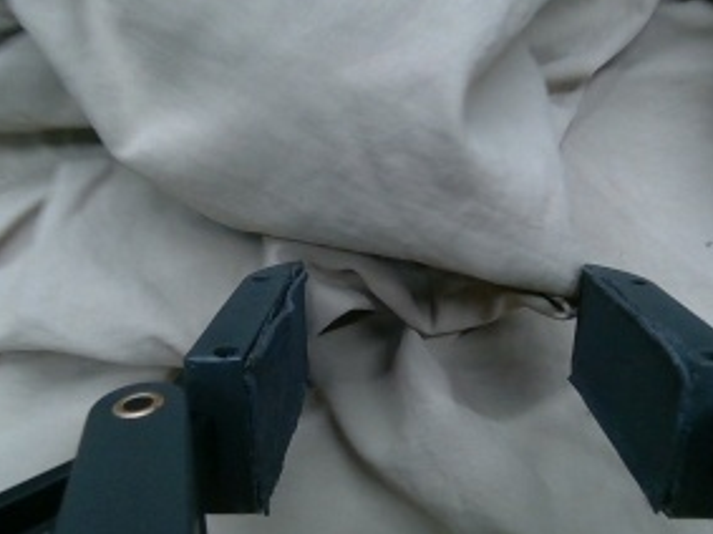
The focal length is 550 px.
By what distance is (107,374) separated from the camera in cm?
12.7

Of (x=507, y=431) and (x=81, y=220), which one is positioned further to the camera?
(x=81, y=220)

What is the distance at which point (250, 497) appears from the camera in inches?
2.65

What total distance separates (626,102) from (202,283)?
126mm

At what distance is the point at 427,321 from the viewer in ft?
0.354

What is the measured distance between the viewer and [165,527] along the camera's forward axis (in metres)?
0.046

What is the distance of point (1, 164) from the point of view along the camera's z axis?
5.94 inches

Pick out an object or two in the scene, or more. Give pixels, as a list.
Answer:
- cloth [422,162]

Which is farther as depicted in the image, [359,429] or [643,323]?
[359,429]

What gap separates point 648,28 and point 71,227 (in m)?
0.172

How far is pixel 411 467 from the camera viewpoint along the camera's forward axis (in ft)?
0.353

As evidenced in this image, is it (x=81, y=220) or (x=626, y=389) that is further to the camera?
(x=81, y=220)

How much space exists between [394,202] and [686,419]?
0.190ft

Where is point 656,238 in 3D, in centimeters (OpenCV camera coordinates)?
(7.5, -0.7, 13.2)

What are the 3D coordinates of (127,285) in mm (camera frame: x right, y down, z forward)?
(-55, 5, 135)

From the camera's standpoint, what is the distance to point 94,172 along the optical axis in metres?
0.149

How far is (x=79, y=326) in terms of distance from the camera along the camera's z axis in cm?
13.0

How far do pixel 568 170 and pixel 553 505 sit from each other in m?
0.085
